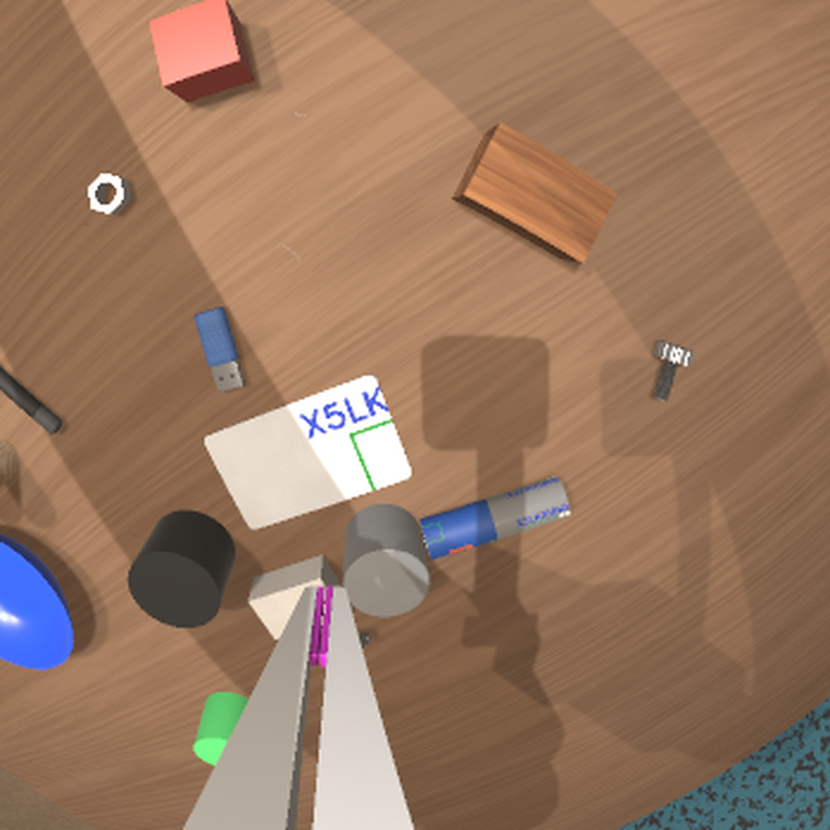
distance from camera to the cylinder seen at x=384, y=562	9 in.
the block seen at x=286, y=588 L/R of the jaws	Left.
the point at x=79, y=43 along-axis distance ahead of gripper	4 in.
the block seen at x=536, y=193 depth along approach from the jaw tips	3 in.
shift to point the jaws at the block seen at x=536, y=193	3 in right / 5 in up.
